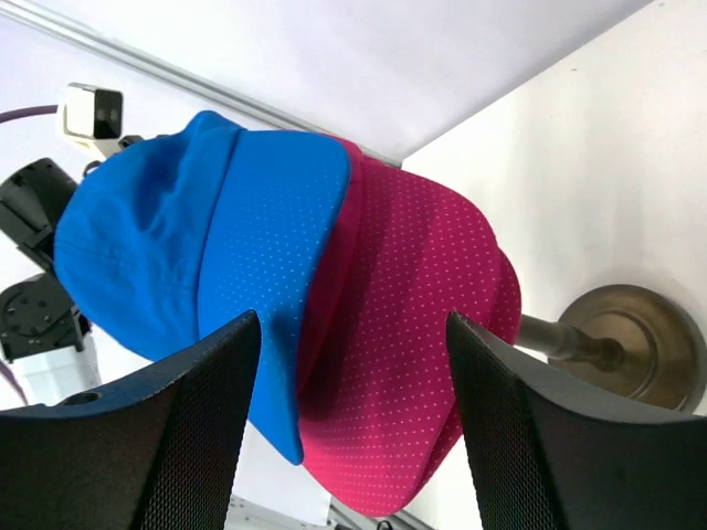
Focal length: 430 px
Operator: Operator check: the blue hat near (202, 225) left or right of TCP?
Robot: left
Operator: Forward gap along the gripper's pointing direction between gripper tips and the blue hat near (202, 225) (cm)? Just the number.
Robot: 7.3
